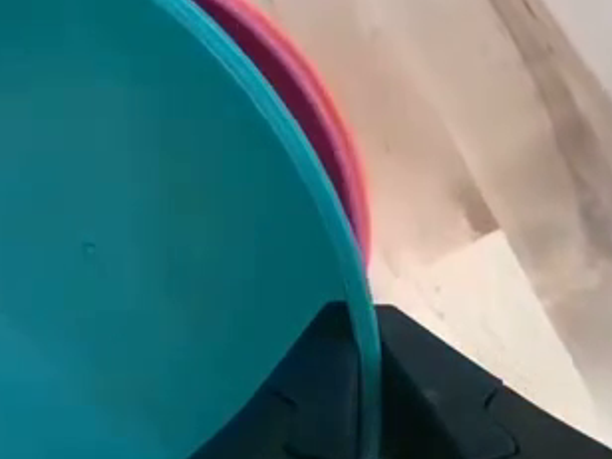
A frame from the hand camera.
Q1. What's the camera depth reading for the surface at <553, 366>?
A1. 250 mm

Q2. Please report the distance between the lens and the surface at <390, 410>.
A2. 90 mm

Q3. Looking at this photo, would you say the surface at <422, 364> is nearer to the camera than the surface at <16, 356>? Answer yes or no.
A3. yes

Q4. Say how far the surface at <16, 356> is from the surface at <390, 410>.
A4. 82 mm

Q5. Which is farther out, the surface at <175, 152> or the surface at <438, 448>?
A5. the surface at <175, 152>

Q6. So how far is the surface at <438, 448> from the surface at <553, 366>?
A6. 199 mm

